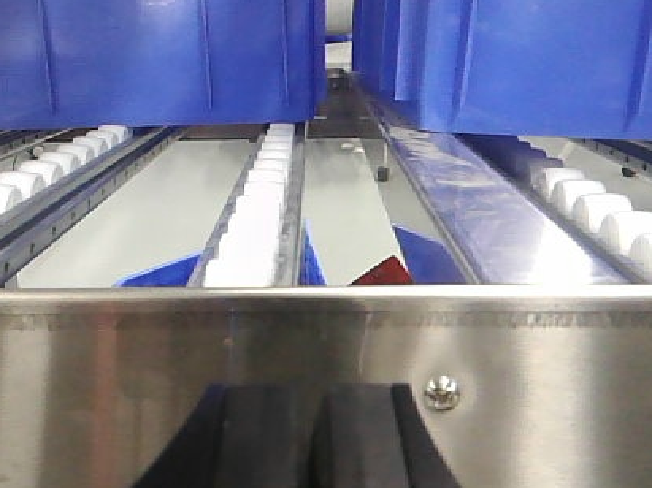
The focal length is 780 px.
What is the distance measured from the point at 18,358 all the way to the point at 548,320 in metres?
0.131

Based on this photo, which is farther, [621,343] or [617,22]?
[617,22]

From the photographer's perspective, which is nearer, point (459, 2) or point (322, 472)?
point (322, 472)

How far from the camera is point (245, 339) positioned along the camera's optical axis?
0.634 ft

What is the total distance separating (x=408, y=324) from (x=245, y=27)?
506mm

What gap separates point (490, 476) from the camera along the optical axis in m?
0.204

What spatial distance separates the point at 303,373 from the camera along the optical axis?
0.196 m

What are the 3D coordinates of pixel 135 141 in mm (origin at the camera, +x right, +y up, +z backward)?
(-166, 89, -675)

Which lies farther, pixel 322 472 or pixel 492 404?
pixel 492 404

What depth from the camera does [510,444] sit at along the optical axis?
0.202 metres

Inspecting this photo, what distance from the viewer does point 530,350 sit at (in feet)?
0.647

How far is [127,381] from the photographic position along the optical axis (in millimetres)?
196

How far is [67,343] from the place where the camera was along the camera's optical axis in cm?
19.3

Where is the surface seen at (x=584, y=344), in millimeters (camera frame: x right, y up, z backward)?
(63, -25, -197)

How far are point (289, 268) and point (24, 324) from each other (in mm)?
126

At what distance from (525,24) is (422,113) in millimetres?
79

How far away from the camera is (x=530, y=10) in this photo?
45.5cm

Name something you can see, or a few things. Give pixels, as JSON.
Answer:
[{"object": "white rollers", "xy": [268, 181]}]
